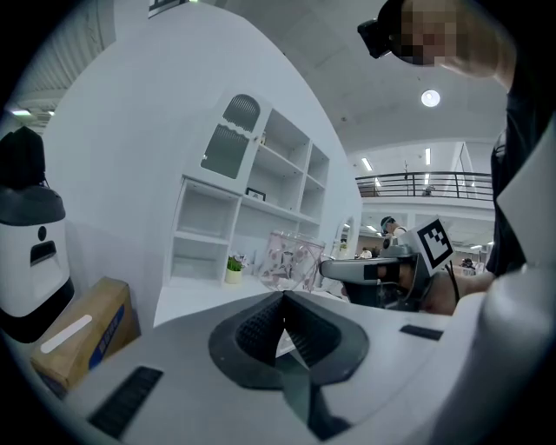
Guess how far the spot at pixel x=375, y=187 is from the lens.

4.11 metres

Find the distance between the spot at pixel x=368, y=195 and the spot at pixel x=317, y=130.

4.16 metres

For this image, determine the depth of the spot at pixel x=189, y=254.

0.71 metres

